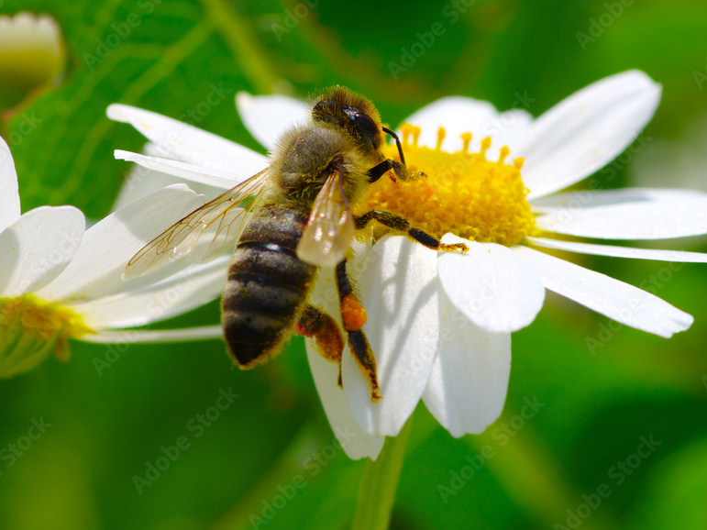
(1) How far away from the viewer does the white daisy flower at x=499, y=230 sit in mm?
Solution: 61
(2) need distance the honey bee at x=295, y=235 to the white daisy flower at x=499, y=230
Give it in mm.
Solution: 10
